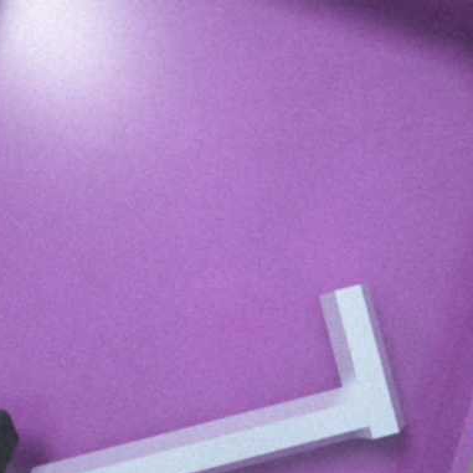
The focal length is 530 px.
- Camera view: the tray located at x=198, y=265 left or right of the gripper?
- left
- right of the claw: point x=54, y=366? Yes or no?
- no
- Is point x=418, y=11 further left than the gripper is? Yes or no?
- no
